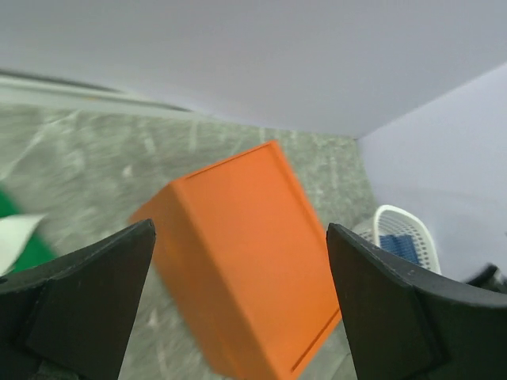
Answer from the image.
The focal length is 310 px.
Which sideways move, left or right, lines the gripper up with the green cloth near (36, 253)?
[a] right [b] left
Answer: [b] left
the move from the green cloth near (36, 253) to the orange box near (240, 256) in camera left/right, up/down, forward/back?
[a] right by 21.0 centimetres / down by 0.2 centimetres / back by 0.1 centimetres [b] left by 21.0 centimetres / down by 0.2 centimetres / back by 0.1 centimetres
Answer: [a] right by 21.0 centimetres / down by 0.2 centimetres / back by 0.1 centimetres
